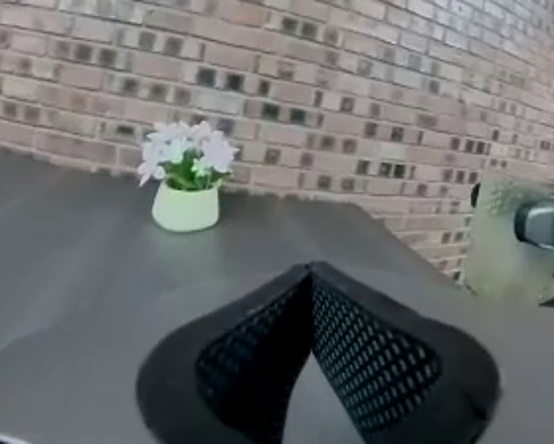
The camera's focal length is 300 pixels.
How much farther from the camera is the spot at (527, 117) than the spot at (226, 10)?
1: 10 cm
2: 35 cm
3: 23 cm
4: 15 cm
2

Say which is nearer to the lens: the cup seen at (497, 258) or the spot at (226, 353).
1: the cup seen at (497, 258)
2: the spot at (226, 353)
2

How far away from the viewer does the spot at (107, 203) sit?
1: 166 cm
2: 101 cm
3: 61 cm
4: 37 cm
3

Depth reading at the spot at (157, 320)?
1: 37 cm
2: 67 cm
1

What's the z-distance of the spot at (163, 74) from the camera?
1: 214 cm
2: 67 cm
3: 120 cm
2

